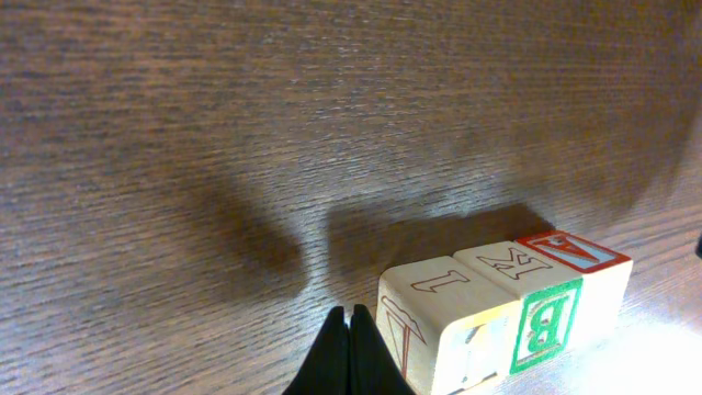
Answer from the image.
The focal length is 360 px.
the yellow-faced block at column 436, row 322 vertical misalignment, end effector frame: Up 0.1 inches
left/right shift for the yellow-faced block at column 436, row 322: Right 0.9 inches
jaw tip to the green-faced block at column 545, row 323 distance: 2.5 inches
